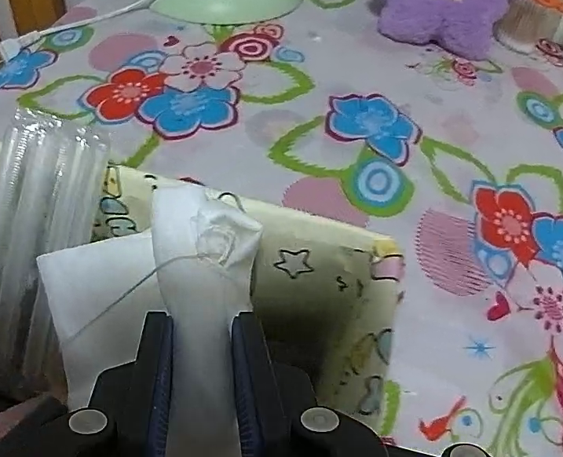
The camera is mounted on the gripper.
Determine whether the point at (541, 411) is positioned at a distance of less than 10 cm from the camera. (yes/no)
No.
Tell me the distance from the camera to the point at (557, 242). In cm, please.
Roughly 30.4 cm.
What is the distance between the camera and the point at (327, 116) (cm)?
Roughly 35.6 cm.
Distance between the point at (289, 221) and the point at (208, 233) please
In cm, please.
Roughly 3.3 cm.
